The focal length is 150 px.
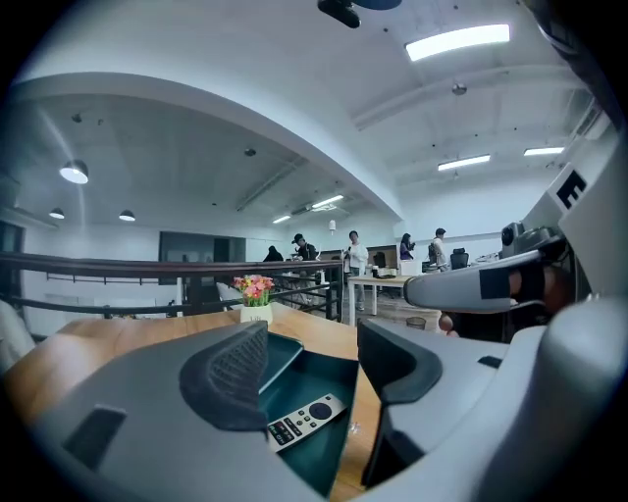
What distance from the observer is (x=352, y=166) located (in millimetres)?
2097

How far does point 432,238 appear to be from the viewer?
155.82 inches

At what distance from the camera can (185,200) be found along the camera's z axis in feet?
15.10

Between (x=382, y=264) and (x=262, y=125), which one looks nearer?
(x=262, y=125)

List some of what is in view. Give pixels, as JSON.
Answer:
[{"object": "remote", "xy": [305, 420]}, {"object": "container", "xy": [330, 373]}]

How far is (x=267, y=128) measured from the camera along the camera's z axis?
3.776 feet

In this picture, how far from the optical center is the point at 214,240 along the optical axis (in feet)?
19.75

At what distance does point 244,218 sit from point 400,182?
6.55 meters

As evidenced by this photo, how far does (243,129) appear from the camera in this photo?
2.38 meters

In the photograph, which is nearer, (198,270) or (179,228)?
(198,270)

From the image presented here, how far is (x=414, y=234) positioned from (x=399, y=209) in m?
1.00

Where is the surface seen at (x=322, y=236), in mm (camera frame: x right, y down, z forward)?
(356, -584, 6599)

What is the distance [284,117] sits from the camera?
46.28 inches

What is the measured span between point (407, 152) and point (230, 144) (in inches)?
170.95

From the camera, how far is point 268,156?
3321 millimetres

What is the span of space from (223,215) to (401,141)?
686.1 centimetres

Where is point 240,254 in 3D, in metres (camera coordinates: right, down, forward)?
(-3.592, 0.228, 6.824)

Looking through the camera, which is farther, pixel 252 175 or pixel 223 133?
pixel 252 175
